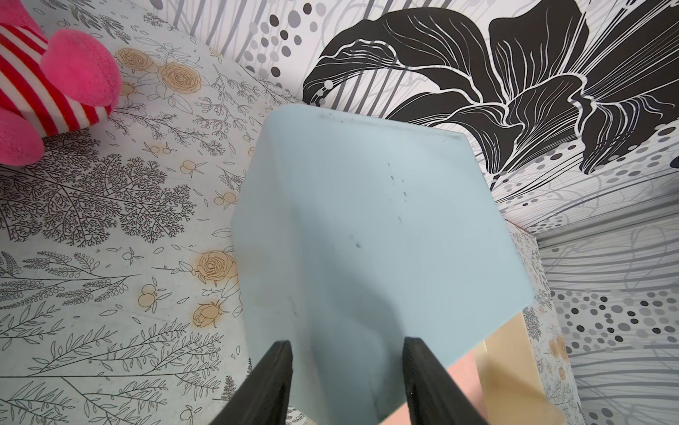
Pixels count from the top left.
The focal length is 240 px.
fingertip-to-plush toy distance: 239 mm
